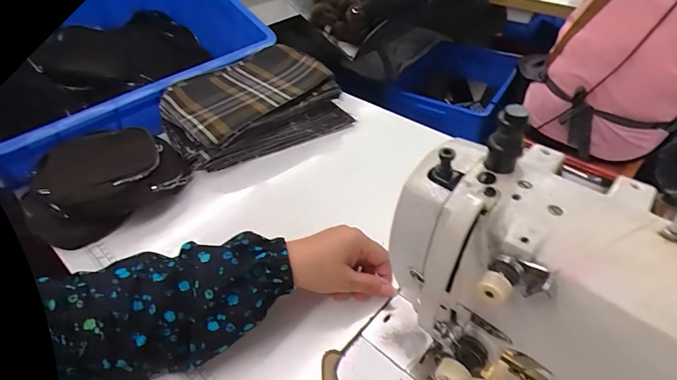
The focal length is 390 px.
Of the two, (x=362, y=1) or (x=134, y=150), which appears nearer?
(x=134, y=150)

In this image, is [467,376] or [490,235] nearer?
[490,235]

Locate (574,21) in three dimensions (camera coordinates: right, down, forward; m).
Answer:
(0.565, -0.403, 0.926)

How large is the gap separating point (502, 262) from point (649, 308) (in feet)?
0.206

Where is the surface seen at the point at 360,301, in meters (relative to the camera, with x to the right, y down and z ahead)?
(0.024, 0.121, 0.420)

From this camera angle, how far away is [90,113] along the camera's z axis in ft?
1.897

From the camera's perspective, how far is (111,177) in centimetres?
48.7

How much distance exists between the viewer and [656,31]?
803 mm

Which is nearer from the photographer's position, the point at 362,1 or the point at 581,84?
the point at 581,84

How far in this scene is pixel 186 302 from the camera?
35.8cm

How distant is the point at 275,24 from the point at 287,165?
25.53 inches

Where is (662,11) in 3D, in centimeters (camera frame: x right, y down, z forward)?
(65.9, -36.4, 78.6)

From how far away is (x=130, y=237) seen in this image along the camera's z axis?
492mm

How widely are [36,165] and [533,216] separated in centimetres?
61.5

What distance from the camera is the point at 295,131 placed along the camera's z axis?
62.7 centimetres

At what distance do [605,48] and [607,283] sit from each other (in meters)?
0.904

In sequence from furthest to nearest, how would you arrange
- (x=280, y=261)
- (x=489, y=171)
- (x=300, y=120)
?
1. (x=300, y=120)
2. (x=280, y=261)
3. (x=489, y=171)

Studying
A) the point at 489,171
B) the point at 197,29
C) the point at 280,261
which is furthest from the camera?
the point at 197,29

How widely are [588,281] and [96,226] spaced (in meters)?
0.511

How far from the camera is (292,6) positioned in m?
1.094

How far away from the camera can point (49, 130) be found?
52.9 cm

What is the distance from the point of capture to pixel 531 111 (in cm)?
102.5

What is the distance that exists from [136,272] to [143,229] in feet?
0.521
